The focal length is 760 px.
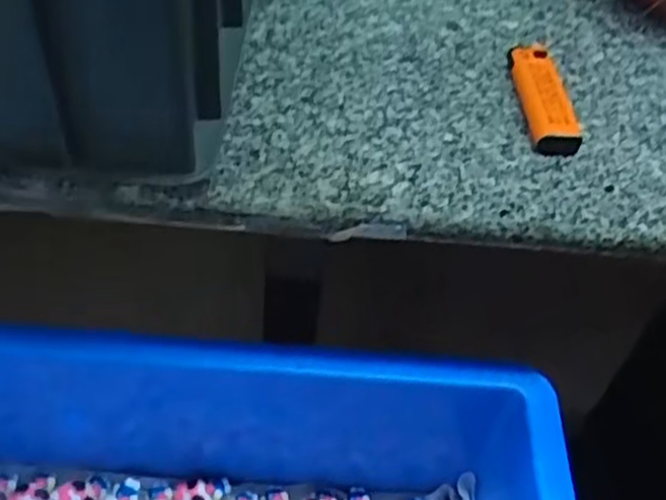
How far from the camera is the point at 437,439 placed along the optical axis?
502mm

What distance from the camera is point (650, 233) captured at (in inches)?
14.04

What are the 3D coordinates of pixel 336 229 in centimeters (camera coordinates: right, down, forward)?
(0.1, -0.9, 35.4)

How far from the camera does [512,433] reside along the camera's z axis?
1.423ft

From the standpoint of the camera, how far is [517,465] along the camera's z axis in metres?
0.447

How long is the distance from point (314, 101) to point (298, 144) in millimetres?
36

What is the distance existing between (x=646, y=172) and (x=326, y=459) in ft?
0.880

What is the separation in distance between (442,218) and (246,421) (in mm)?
239

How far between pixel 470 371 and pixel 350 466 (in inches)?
5.09

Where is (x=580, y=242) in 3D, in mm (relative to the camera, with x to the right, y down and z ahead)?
(116, -3, 356)

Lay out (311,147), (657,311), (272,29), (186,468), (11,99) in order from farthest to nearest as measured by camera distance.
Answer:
(657,311) > (186,468) > (272,29) > (311,147) > (11,99)

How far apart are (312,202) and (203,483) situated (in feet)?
0.755

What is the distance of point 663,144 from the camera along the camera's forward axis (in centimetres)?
40.0

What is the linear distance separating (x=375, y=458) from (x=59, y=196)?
0.270 m

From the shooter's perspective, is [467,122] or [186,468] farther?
[186,468]

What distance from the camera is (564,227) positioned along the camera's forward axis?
35.5 centimetres

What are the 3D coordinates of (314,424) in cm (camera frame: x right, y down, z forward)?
(-1.2, 11.9, 51.5)

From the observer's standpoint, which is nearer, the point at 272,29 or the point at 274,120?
the point at 274,120

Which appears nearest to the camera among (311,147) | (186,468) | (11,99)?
(11,99)

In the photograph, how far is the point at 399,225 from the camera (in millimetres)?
352

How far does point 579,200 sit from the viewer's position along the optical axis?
0.366 meters

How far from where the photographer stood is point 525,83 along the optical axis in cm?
40.6

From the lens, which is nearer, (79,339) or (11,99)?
(11,99)
